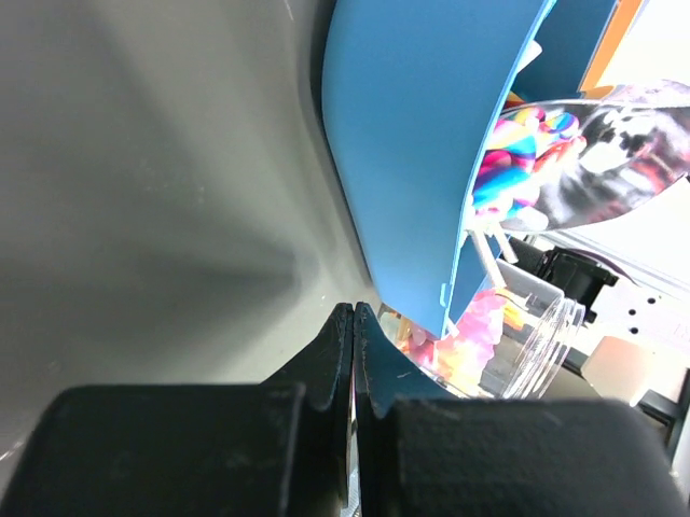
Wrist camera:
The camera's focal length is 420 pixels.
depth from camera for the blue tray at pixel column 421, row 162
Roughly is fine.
3 inches.
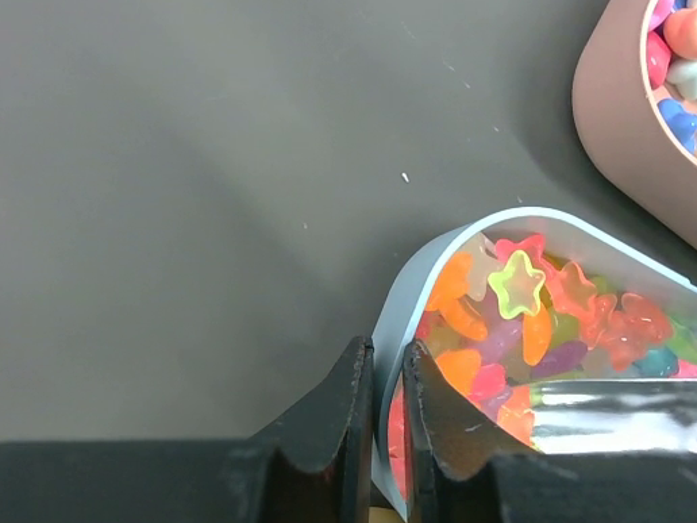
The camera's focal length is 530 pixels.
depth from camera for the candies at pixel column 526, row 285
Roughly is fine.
7 inches.
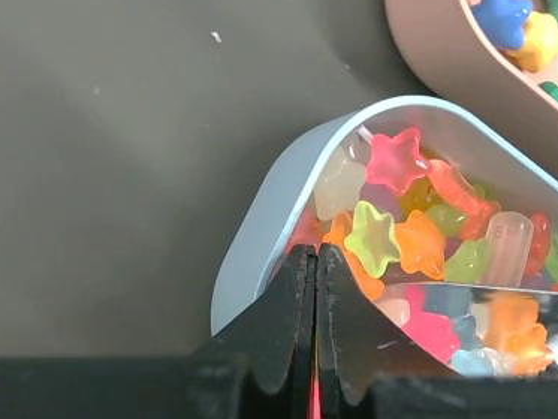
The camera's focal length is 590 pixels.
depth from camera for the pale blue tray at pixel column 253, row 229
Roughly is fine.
6 inches.
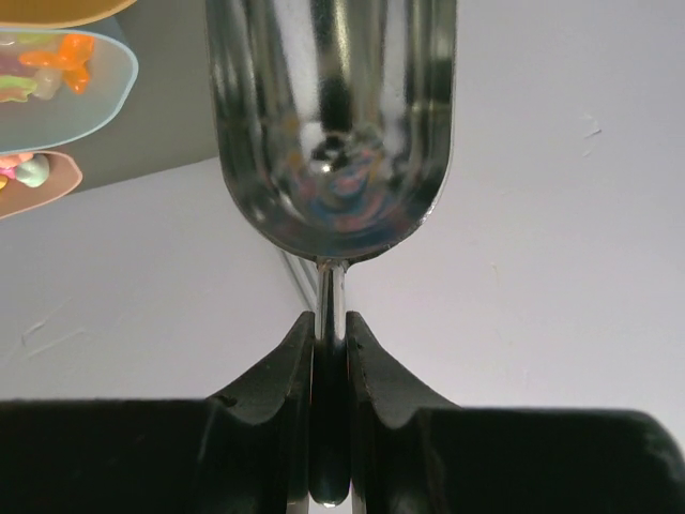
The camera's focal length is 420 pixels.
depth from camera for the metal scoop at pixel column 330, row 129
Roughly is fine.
4 inches.
